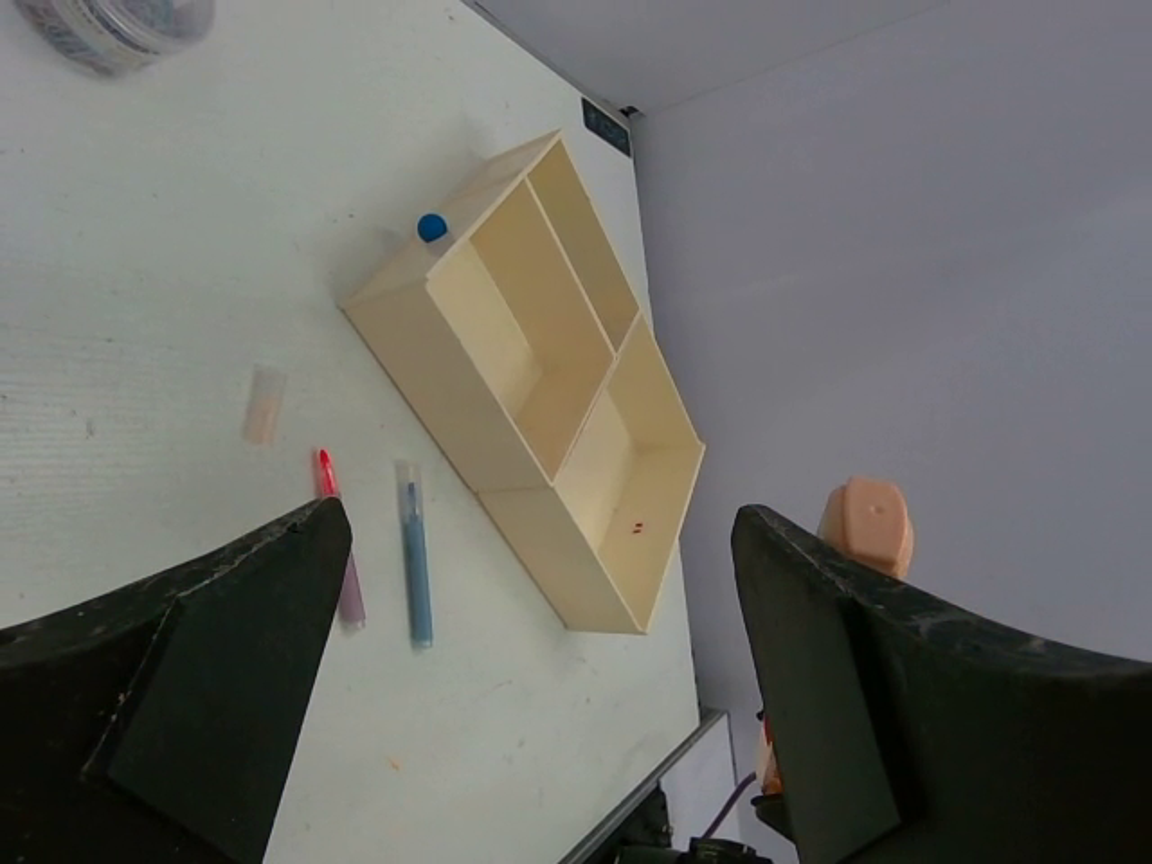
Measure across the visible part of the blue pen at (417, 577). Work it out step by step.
Physical size ≈ 11.9 cm
Edges: (407, 462), (423, 647)
Apparent size = √((423 − 407)² + (647 − 462)²) = 186 px
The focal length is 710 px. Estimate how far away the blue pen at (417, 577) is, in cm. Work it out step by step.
Distance from the camera = focal length × physical size ÷ apparent size = 710 × 11.9 ÷ 186 = 45.4 cm
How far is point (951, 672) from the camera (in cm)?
6.7
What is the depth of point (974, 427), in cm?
71.2
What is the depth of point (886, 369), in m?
0.752
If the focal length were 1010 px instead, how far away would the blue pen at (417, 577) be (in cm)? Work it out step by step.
Distance from the camera = focal length × physical size ÷ apparent size = 1010 × 11.9 ÷ 186 = 64.6 cm
